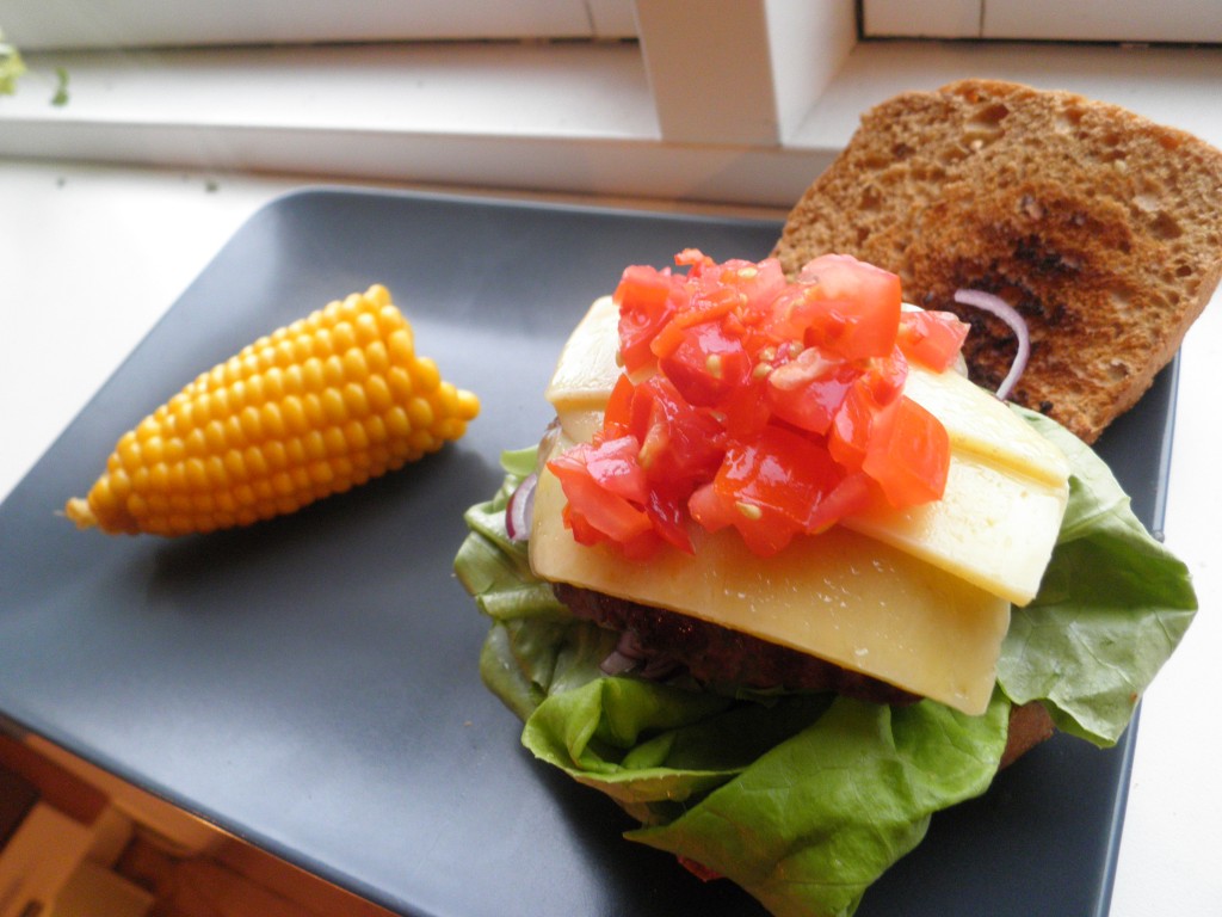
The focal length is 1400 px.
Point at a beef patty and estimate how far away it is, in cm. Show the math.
Position in the image: (717, 650)
Endpoints: (556, 595), (912, 701)
Span in pixels = sqrt((912 - 556)^2 + (701 - 595)^2) = 371 px
Real span: about 7.0 cm
Distance from the camera = focal length * real span / span in pixels = 1400 * 7.0 / 371 = 26.4 cm
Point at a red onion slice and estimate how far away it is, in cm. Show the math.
Position in the image: (1014, 326)
Endpoints: (981, 290), (1022, 374)
Span in pixels = sqrt((1022 - 981)^2 + (374 - 290)^2) = 93 px
Real span: about 2.1 cm
Distance from the camera = focal length * real span / span in pixels = 1400 * 2.1 / 93 = 31.6 cm
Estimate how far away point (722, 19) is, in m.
0.364
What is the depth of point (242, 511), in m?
0.363
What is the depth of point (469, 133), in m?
0.448
